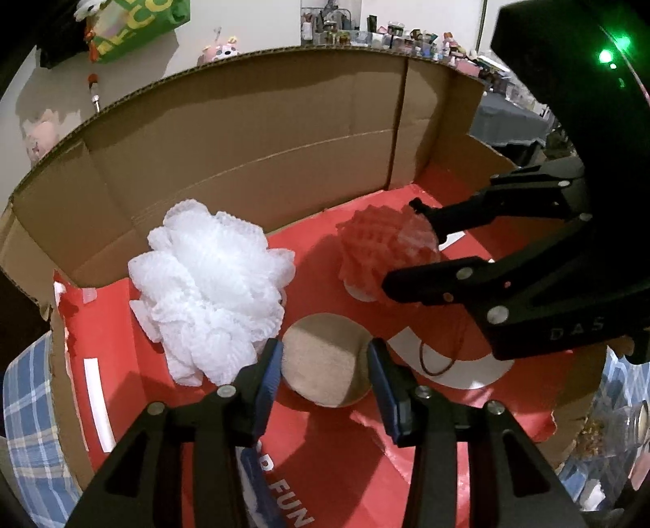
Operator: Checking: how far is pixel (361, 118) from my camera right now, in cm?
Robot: roughly 15.3 centimetres
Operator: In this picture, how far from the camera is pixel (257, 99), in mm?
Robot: roughly 108 millimetres
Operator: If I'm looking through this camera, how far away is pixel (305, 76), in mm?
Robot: roughly 109 millimetres
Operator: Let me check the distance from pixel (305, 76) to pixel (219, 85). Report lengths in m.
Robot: roughly 0.051 metres
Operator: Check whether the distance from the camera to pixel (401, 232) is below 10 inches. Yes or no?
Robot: yes
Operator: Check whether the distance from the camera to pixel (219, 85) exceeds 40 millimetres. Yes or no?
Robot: yes
